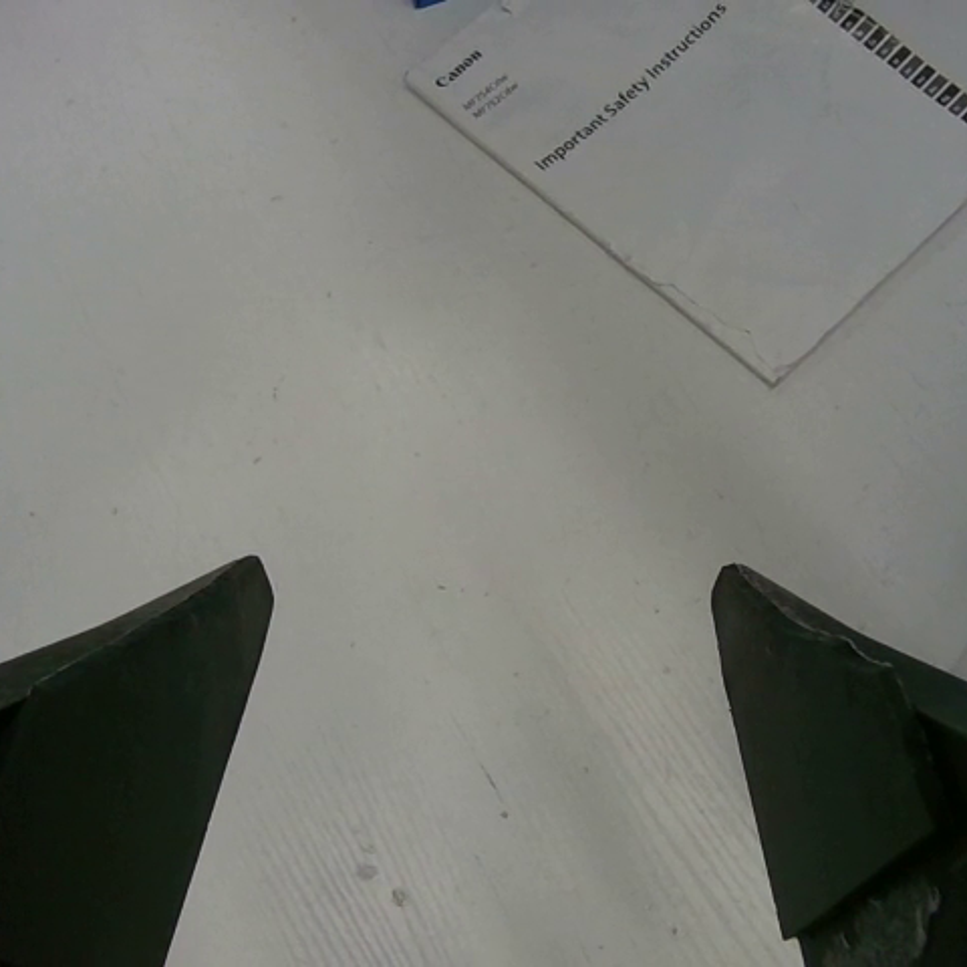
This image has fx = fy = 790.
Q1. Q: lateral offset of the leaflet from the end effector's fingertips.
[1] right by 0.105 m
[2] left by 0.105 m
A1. 1

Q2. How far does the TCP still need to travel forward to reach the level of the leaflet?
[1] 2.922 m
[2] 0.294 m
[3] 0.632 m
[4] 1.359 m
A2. 2

